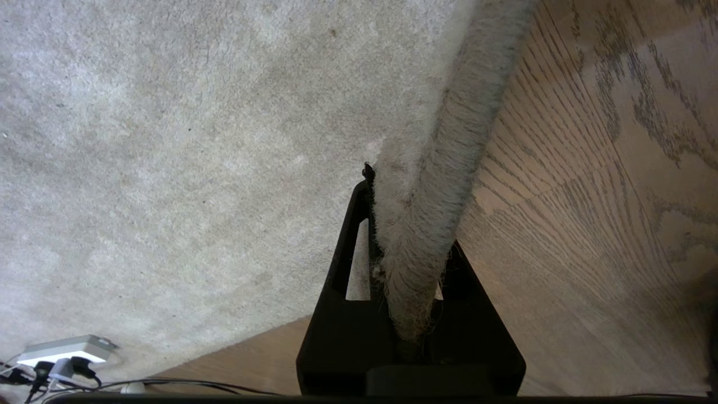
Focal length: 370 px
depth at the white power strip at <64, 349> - 66 centimeters
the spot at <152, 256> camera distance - 46 centimeters
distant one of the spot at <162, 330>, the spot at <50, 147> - the spot at <162, 330>
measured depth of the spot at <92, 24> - 26 centimeters
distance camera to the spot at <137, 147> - 33 centimeters
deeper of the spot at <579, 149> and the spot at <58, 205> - the spot at <58, 205>
